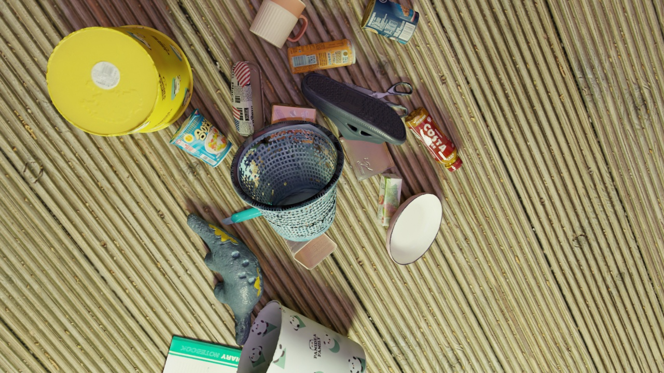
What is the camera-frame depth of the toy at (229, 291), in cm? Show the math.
Edges: (192, 213), (242, 346)
Physical size across the view ≈ 33.9 cm
Size in pixels = √((242 − 192)² + (346 − 213)²) = 142 px
Focal length ≈ 480 px
Depth = focal length × physical size / size in pixels = 480 × 33.9 / 142 = 114.6 cm
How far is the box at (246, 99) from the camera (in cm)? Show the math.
Edges: (245, 60), (249, 136)
Physical size across the view ≈ 16.6 cm
Size in pixels = √((249 − 245)² + (136 − 60)²) = 76 px
Depth = focal length × physical size / size in pixels = 480 × 16.6 / 76 = 104.8 cm
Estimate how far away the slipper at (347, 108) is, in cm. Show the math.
Edges: (301, 90), (406, 139)
Physical size across the view ≈ 26.5 cm
Size in pixels = √((406 − 301)² + (139 − 90)²) = 116 px
Depth = focal length × physical size / size in pixels = 480 × 26.5 / 116 = 109.7 cm
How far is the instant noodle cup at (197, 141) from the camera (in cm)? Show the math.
Edges: (181, 124), (224, 157)
Physical size across the view ≈ 12.1 cm
Size in pixels = √((224 − 181)² + (157 − 124)²) = 54 px
Depth = focal length × physical size / size in pixels = 480 × 12.1 / 54 = 107.6 cm
